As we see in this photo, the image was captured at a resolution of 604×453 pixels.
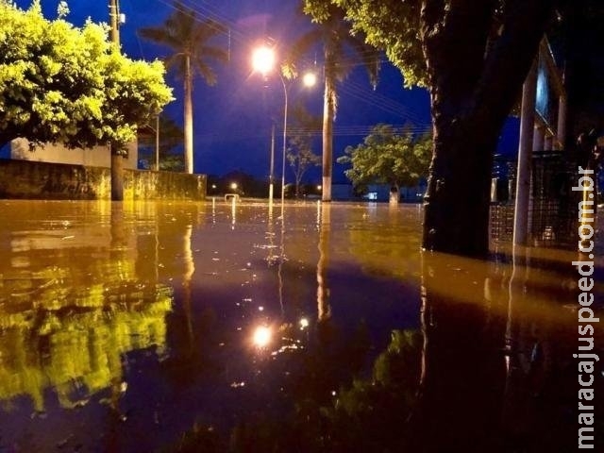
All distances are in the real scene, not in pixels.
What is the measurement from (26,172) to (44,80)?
6.46 metres

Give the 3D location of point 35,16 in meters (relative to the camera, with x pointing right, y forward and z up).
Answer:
(-9.00, 15.97, 7.09)

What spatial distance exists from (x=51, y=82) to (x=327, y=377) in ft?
56.7

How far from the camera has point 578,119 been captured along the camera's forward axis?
56.4 ft

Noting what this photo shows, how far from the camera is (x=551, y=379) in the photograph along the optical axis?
7.80 ft

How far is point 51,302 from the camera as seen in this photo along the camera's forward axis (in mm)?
3635

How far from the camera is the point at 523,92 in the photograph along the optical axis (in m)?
8.05

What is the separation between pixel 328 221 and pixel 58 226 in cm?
718

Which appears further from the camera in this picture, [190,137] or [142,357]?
[190,137]

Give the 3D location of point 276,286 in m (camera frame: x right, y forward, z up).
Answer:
(-0.24, 4.47, -0.57)

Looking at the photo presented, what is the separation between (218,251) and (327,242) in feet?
7.72

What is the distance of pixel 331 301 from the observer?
3934 mm

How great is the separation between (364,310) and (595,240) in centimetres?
817

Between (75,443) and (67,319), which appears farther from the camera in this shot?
(67,319)

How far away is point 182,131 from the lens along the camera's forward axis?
52.1 meters

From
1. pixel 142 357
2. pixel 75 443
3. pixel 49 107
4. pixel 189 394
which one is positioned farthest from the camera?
pixel 49 107

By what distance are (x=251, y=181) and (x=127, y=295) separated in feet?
181

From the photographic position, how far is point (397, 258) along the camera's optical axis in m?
6.51

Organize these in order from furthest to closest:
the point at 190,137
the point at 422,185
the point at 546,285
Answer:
the point at 422,185, the point at 190,137, the point at 546,285

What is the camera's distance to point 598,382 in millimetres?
2379

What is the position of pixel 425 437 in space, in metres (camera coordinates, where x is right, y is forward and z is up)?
(0.47, 1.80, -0.80)

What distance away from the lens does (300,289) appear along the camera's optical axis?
4367 millimetres

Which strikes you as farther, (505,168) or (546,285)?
(505,168)
